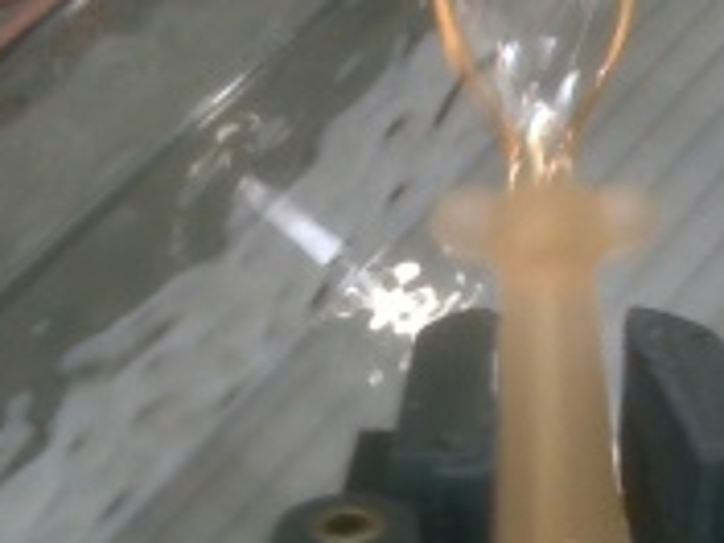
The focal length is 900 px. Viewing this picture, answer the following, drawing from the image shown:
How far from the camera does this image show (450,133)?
0.667 ft

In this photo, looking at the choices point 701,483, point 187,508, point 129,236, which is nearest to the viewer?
point 701,483

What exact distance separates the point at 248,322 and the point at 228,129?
51 millimetres

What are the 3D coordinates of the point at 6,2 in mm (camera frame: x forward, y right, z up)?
(259, -95, 72)

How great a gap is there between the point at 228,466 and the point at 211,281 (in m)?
0.05

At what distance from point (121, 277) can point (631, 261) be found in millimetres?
109

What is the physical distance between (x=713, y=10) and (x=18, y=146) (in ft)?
0.54

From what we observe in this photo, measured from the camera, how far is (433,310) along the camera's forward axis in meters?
0.20

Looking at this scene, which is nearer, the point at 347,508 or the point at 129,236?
the point at 347,508

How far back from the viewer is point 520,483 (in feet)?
0.28

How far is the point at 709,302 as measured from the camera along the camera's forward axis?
18.7 cm

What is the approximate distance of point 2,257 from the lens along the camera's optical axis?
0.17m

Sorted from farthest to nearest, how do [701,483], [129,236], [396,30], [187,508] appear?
[187,508] > [396,30] > [129,236] > [701,483]

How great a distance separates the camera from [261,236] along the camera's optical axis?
172mm

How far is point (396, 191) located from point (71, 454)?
86 mm

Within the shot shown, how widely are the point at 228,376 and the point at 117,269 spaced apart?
5.2cm

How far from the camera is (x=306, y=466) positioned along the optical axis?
19.0 cm

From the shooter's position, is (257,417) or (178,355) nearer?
(178,355)

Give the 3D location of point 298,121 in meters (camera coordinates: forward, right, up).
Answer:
(0.159, -0.010, 0.026)

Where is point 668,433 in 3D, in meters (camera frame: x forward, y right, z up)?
(0.078, 0.028, -0.015)

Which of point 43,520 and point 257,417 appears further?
point 257,417

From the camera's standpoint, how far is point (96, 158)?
6.86 inches

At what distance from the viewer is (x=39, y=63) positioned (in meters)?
0.15
